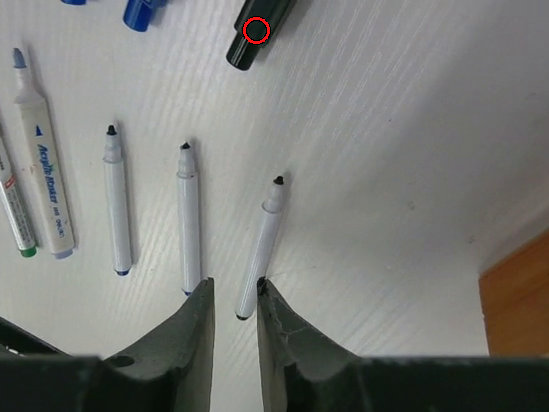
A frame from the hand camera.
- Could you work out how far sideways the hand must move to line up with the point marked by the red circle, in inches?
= right: 0.3
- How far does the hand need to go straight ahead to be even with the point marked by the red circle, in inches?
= 1.6
